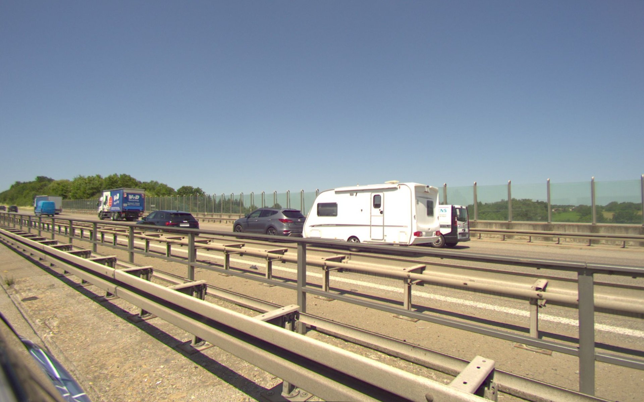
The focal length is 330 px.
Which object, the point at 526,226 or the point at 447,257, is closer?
the point at 447,257

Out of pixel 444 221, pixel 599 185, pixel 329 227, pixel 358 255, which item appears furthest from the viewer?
pixel 599 185

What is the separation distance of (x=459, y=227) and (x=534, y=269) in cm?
220

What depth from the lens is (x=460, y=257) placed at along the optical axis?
12002mm

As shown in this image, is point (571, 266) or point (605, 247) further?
point (605, 247)

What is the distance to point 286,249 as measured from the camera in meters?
13.6

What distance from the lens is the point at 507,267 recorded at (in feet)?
31.0

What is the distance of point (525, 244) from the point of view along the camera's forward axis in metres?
18.3

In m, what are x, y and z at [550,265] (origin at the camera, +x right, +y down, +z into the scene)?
(7.00, 1.92, 10.02)

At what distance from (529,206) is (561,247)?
130 inches

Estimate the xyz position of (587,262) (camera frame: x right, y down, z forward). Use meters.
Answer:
(8.92, 2.02, 11.04)

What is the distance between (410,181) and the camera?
11338 millimetres

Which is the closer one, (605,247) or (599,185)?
(605,247)

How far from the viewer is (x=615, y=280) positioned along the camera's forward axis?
7.86 metres

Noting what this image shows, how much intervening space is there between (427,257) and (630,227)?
1295 centimetres

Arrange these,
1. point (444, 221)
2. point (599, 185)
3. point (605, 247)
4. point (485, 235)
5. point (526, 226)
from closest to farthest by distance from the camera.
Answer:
point (485, 235) < point (444, 221) < point (605, 247) < point (599, 185) < point (526, 226)

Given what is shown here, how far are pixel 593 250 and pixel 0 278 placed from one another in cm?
2184

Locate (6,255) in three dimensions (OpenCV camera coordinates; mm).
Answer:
(-9292, 1609, 10019)

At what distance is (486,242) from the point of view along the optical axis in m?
9.76

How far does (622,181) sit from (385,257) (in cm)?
1459

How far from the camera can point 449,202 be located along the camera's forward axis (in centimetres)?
1037

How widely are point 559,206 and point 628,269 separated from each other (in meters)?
10.4

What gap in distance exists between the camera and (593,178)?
17.9 m
